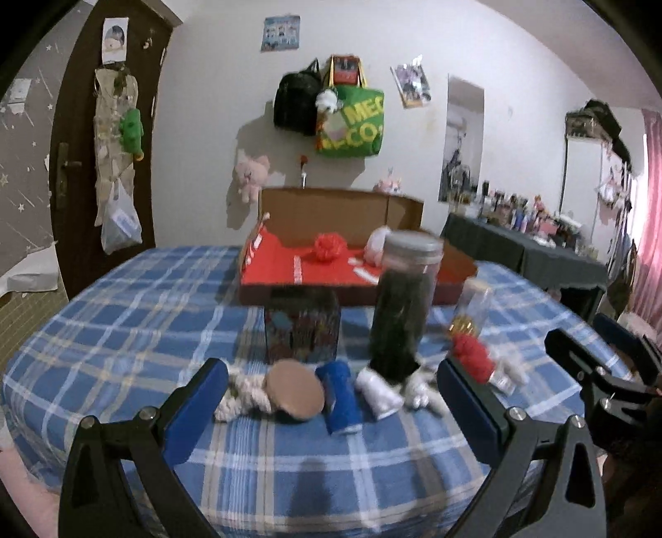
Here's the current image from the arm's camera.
In this picture, how far from the camera is the red yarn ball at (472, 358)? Report lengths in m. 0.225
How far is the blue plaid table at (137, 315) from me, looking through this camera? Report lengths in m. 0.279
The tall jar at (404, 302) and the red yarn ball at (472, 358): distance? Report lengths in m. 0.098
